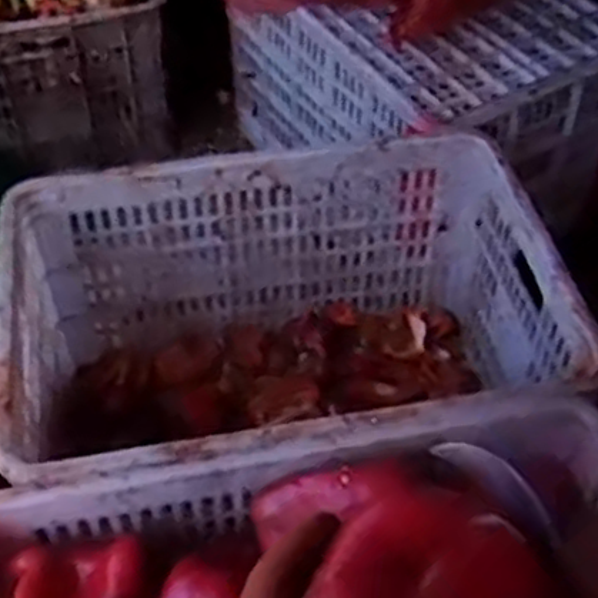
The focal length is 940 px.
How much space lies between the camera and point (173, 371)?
110.0 cm

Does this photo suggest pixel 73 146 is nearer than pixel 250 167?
No

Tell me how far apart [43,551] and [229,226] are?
41.6 centimetres

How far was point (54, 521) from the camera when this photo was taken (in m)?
0.731

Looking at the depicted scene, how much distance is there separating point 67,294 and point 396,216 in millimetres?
378

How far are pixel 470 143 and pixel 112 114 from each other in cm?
53.0

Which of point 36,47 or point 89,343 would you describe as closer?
point 89,343

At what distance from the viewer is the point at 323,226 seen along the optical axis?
106.3cm

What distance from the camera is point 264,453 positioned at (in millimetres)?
727

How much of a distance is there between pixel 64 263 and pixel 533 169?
1.908ft

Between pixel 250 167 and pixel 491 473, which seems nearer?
pixel 491 473

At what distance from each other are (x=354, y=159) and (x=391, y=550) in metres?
0.684

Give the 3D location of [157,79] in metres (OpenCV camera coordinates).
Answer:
(-0.189, -0.294, 1.249)

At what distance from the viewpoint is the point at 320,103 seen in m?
1.183

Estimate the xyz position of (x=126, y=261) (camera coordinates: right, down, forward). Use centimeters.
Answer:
(-18.7, -4.1, 102.1)

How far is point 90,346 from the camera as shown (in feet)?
3.579

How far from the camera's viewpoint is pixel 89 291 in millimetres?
1058

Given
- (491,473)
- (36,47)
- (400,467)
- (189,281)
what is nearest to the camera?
(491,473)

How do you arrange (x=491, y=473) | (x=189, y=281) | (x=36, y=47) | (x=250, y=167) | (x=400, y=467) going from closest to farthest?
(x=491, y=473)
(x=400, y=467)
(x=250, y=167)
(x=189, y=281)
(x=36, y=47)

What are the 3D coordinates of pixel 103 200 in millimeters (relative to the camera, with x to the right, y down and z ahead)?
(-198, -100, 953)

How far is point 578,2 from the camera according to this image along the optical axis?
45.47 inches

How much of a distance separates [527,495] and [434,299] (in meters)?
0.716

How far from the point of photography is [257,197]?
0.995 meters
